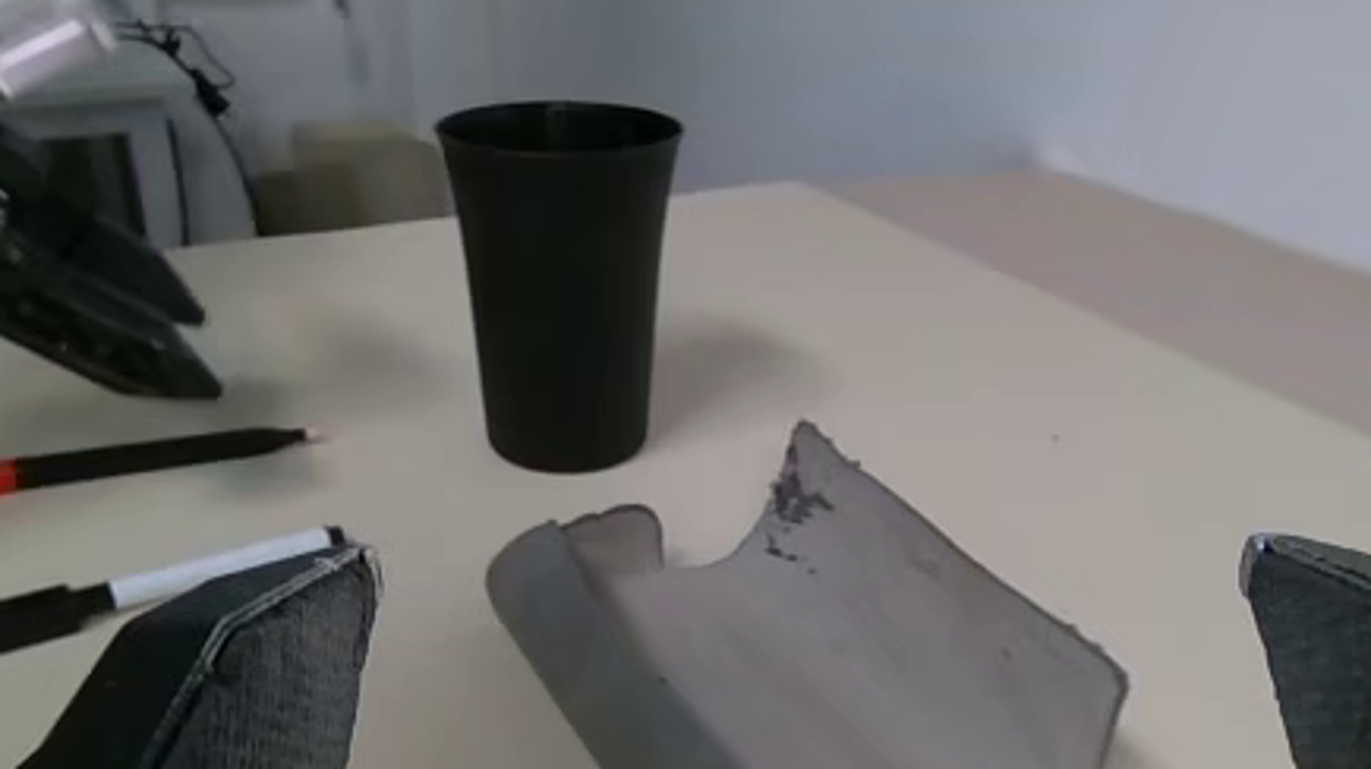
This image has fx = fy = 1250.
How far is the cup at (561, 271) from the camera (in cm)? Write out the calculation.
Physical span: about 13.3 cm
Edges: (561, 102), (561, 471)
Span in pixels = 471 - 102 = 369 px
Distance from the camera = focal length * physical span / span in pixels = 1250 * 13.3 / 369 = 45.1 cm
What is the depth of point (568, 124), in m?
0.447
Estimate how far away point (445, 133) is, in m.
0.418
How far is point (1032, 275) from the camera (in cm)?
65.0
